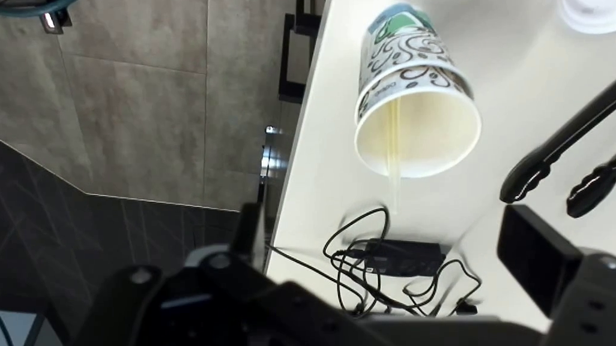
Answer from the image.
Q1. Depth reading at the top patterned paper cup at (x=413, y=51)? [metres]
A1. 0.309 metres.

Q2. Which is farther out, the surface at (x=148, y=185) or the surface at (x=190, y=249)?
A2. The surface at (x=190, y=249).

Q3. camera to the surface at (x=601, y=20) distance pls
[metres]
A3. 0.391 metres.

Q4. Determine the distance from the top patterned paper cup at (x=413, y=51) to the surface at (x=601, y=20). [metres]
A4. 0.206 metres.

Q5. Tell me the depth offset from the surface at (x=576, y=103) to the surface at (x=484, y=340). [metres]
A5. -0.379 metres.

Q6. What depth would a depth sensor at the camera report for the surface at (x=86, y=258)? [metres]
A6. 2.215 metres.

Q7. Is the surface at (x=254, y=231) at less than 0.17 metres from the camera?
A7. Yes.

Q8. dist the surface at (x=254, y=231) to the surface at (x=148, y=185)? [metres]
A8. 1.783 metres.

